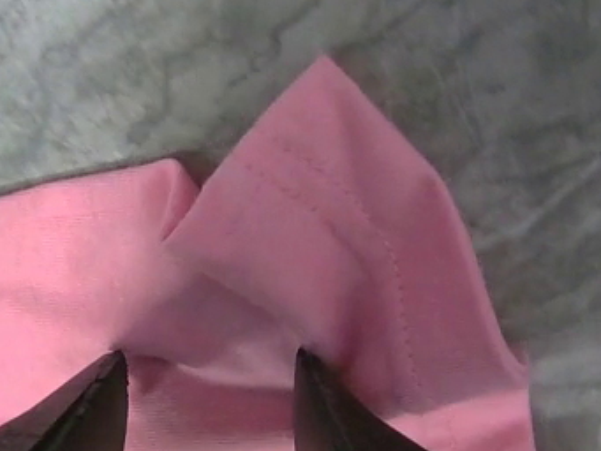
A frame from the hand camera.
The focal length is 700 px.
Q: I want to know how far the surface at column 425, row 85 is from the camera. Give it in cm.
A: approx. 12.1 centimeters
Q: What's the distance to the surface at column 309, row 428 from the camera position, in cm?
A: approx. 12.0 centimeters
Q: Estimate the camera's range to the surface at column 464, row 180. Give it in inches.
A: approx. 5.0 inches
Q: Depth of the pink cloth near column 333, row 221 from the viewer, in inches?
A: approx. 5.2 inches
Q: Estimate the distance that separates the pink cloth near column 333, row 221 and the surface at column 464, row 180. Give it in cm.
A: approx. 2.4 centimeters
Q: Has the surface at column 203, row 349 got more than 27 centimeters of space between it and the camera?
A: nope
